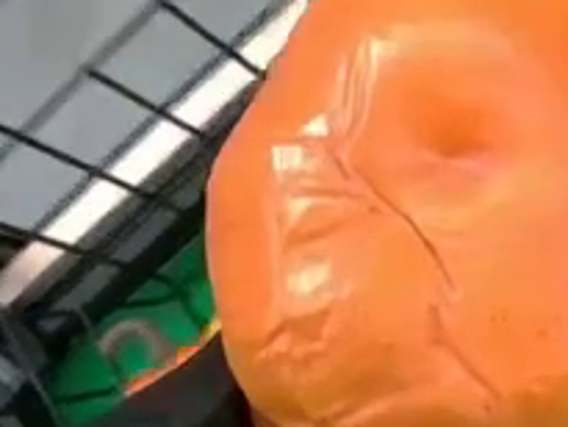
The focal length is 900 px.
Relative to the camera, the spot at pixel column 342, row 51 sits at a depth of 9.0 centimetres.
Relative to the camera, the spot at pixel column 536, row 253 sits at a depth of 8.0 centimetres.
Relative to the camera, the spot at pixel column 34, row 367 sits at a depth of 31.5 centimetres.
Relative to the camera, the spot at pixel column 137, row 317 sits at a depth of 31.7 centimetres.
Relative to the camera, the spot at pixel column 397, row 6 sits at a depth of 9.0 centimetres.
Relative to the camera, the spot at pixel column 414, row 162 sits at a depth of 8.5 centimetres.
